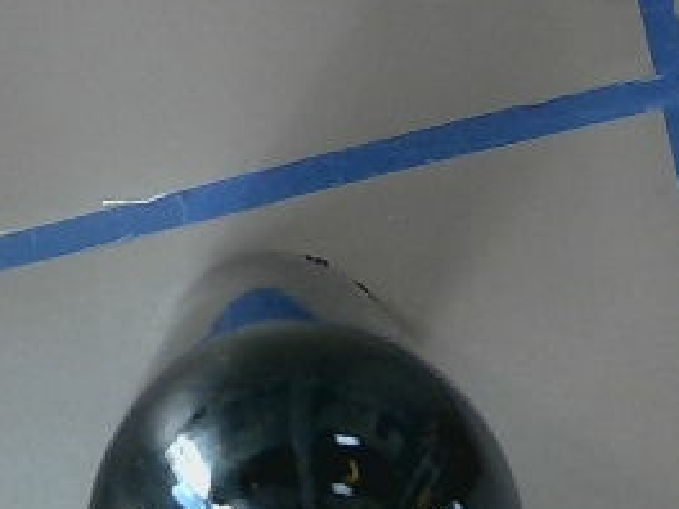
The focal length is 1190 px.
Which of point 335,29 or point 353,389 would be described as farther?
point 335,29

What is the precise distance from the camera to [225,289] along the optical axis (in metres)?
0.334

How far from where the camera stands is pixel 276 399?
0.619 ft

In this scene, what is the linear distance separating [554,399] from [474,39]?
0.348 ft

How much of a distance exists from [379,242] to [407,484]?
0.544ft

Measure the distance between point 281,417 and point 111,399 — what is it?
17.3 cm

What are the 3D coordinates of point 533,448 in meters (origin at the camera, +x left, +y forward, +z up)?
(-0.056, 0.354, -0.056)

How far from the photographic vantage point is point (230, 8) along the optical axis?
33.5 centimetres

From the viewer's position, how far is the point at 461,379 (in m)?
0.351

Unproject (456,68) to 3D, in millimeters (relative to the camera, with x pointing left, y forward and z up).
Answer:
(-33, 339, 53)

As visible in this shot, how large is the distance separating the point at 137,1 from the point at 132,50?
0.55 inches

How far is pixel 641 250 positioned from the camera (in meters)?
0.348

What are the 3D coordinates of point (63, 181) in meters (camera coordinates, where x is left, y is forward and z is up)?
(0.080, 0.339, 0.021)

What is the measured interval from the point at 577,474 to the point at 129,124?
0.164 meters

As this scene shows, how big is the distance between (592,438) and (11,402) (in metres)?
0.170

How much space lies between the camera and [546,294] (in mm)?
348

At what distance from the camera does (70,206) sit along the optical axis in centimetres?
34.0

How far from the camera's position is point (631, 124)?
1.125 ft

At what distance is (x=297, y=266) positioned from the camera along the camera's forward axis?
0.333 m
